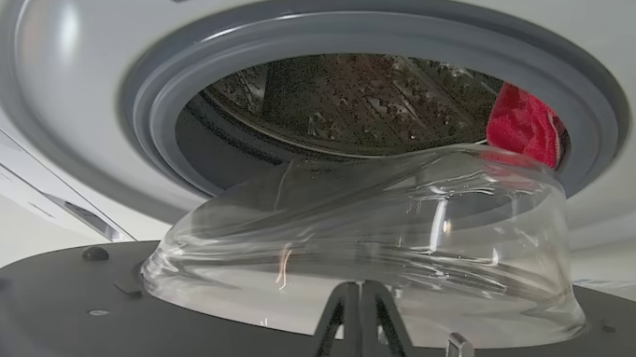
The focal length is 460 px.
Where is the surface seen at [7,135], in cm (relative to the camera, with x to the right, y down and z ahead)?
(-20.5, -2.8, 31.3)

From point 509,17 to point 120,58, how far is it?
18.7cm

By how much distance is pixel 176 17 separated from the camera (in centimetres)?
21.4

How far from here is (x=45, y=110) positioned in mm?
289

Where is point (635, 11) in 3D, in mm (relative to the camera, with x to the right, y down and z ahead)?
(127, -67, 179)

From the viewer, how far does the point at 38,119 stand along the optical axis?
299 millimetres

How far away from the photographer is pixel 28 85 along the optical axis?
0.263m

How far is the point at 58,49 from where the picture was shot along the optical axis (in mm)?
233

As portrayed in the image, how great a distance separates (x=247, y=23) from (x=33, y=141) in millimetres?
195

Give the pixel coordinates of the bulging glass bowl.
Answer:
(365, 240)

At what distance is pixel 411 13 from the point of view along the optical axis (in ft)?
0.638

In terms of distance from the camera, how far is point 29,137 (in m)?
0.314

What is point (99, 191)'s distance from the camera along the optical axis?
382 millimetres
